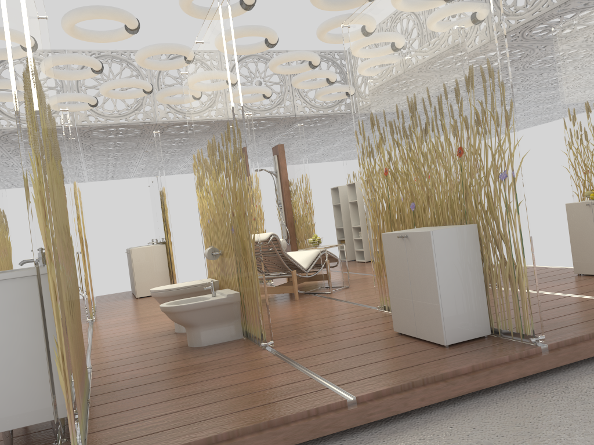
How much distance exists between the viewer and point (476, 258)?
3268 mm

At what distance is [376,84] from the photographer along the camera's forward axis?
4.21 m

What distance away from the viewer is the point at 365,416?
2.47m

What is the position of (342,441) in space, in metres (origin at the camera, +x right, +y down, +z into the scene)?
(0.21, 1.03, 2.42)

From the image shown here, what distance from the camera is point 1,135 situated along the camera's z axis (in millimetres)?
7928

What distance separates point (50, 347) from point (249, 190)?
1999 mm

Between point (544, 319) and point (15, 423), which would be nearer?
point (15, 423)

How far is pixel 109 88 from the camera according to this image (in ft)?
22.9

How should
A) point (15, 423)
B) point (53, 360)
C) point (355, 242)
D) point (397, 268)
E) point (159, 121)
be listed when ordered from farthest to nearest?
point (355, 242), point (159, 121), point (397, 268), point (15, 423), point (53, 360)

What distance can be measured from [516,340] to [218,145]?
263 cm

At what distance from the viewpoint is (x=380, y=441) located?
2.37 meters

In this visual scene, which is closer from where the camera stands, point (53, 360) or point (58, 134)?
point (53, 360)

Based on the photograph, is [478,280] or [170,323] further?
[170,323]

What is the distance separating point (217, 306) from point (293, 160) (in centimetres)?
575

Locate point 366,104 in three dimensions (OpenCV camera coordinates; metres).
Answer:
(0.59, -1.01, 4.40)

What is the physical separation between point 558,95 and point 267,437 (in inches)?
420

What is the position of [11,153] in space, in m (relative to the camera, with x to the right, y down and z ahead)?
(-5.21, -1.26, 9.37)

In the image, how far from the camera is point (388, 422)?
256cm

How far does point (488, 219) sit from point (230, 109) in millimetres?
1941

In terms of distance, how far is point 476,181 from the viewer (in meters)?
3.25

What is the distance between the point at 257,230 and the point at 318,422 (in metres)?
1.67

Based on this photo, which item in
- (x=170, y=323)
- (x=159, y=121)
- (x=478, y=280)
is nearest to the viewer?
(x=478, y=280)

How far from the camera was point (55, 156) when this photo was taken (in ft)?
8.87
